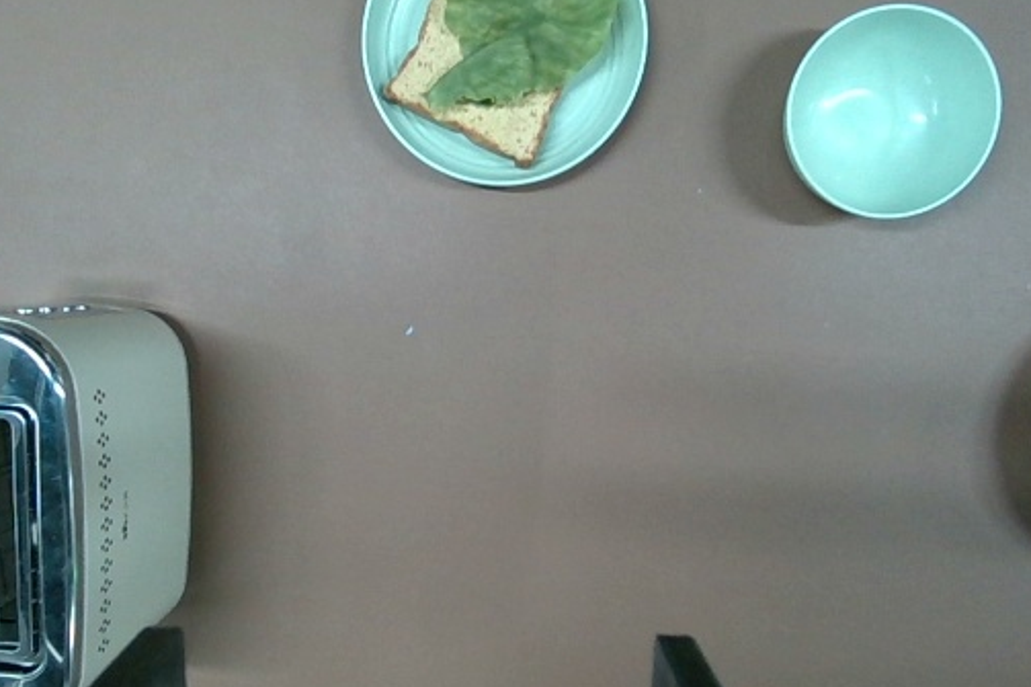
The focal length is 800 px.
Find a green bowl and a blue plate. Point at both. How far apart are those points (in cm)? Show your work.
Green bowl: at (894, 101), depth ~ 54.4 cm
Blue plate: at (593, 107), depth ~ 56.4 cm
Offset in the image plane ~ 20.6 cm
Depth offset = 56.4 - 54.4 = 2.0 cm
Distance = sqrt(offset in the image plane**2 + depth offset**2) = sqrt(20.6**2 + 2.0**2) = 20.7 cm
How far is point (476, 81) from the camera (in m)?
0.542
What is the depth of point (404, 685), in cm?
63.3
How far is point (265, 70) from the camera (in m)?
0.583
